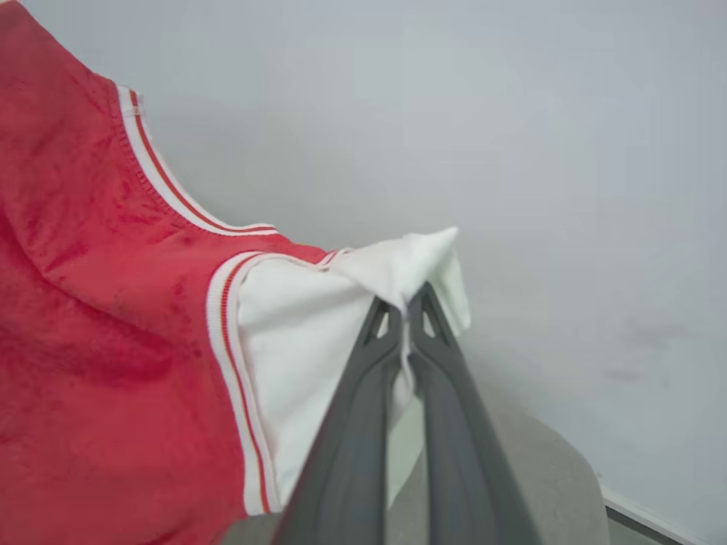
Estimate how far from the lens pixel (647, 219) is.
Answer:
Roughly 41.0 cm.
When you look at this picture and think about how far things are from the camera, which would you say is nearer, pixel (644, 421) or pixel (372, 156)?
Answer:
Pixel (372, 156).
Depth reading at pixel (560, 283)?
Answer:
Roughly 50.4 cm.
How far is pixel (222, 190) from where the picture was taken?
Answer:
Roughly 64.5 cm.
